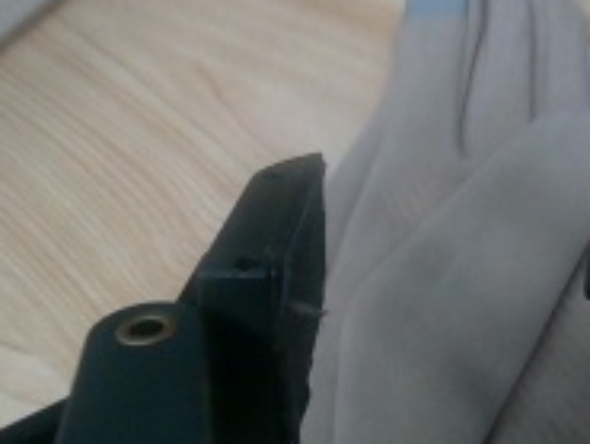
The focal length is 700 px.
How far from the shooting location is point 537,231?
6.05 inches

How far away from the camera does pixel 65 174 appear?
220 millimetres

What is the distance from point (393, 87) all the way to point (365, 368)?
91mm

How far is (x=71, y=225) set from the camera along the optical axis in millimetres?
209

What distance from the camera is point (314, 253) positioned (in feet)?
0.30

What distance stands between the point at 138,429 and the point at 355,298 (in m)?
0.10

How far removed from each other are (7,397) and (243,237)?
12.9cm

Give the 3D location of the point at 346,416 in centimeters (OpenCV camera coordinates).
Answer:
(1.0, 3.8, 13.8)

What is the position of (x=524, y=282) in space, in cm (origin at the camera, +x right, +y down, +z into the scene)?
(4.9, 1.3, 14.5)

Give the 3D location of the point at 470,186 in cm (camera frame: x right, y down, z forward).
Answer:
(4.3, -0.9, 16.5)

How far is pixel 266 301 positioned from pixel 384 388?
0.07 meters

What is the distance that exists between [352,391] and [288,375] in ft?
0.23

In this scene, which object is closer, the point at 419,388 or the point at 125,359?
the point at 125,359

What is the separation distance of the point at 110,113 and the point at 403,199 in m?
0.10

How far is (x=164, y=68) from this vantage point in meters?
0.23

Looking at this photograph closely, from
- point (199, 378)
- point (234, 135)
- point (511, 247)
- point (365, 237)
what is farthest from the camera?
point (234, 135)

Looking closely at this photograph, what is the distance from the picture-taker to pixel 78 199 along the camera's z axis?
21.4 cm

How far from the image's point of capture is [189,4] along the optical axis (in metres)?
0.25

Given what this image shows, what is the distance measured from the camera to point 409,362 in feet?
0.46

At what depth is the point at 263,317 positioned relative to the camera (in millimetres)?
74

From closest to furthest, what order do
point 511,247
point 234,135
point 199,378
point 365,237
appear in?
point 199,378
point 511,247
point 365,237
point 234,135

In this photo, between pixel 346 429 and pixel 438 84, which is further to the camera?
pixel 438 84

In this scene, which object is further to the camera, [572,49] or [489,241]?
[572,49]
